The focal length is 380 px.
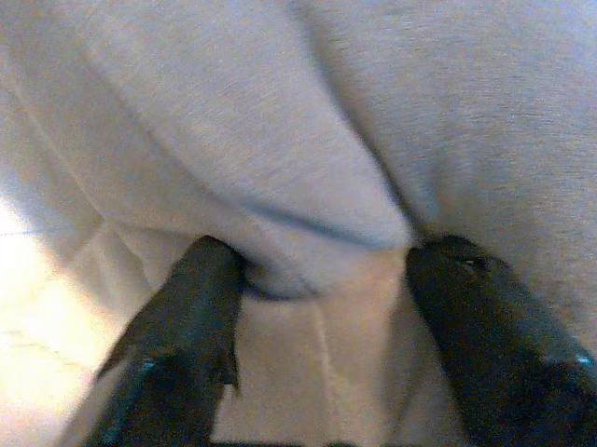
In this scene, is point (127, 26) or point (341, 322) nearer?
point (127, 26)

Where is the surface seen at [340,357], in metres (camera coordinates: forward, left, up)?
(0.091, -0.009, -0.032)

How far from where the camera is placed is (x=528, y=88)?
71mm

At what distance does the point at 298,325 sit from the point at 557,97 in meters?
0.071

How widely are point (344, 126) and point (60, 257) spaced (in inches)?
4.23

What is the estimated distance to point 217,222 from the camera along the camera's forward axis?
8.2cm

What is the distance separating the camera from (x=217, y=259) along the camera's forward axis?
0.256 ft

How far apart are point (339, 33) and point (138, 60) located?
0.037m

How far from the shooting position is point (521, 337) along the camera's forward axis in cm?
6.1

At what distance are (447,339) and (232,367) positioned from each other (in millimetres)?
47

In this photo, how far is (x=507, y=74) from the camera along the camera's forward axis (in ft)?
0.234

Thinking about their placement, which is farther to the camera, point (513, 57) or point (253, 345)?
point (253, 345)

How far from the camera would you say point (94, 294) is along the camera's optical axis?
12.4 centimetres

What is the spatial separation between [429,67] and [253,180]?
40 mm

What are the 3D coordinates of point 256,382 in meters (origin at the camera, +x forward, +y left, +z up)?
(0.094, 0.011, -0.039)

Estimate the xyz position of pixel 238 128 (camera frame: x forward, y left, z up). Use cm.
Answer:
(7.2, 1.2, 1.8)

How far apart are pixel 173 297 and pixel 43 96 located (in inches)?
2.01

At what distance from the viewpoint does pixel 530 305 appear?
6.5cm

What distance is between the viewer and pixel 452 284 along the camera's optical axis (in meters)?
0.079

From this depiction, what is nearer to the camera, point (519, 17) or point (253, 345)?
point (519, 17)

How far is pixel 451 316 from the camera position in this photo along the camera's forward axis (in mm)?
79
